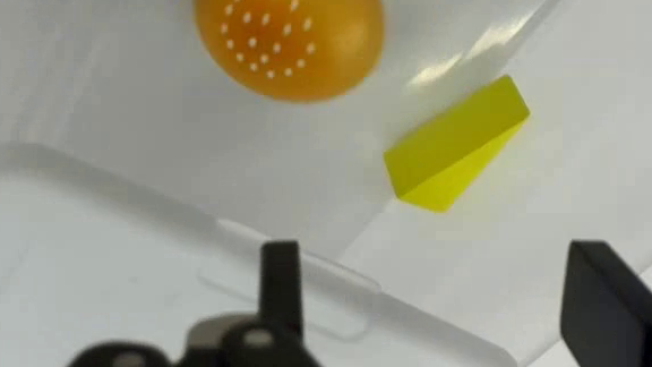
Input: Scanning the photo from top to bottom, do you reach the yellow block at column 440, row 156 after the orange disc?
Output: Yes
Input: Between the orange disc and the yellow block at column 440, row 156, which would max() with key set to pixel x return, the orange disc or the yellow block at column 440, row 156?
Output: The yellow block
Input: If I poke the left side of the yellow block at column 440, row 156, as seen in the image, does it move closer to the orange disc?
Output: No
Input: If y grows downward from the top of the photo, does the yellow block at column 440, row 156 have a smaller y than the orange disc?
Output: No
